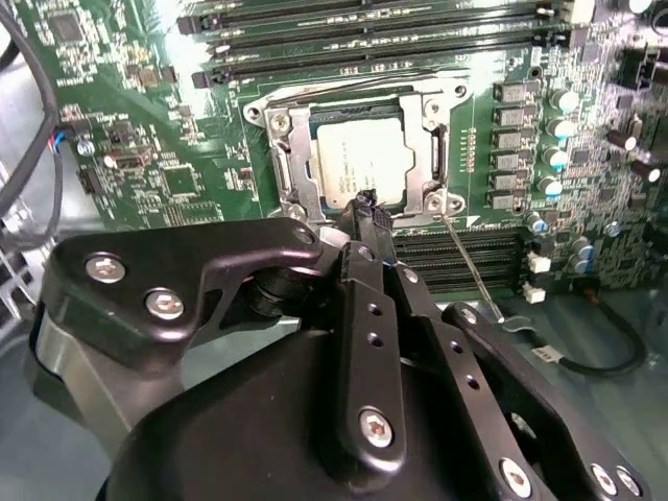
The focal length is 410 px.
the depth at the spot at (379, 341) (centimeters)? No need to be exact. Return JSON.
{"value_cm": 8}
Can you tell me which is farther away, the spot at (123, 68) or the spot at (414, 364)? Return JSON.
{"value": "spot at (123, 68)"}
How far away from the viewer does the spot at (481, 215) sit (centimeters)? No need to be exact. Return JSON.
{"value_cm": 21}
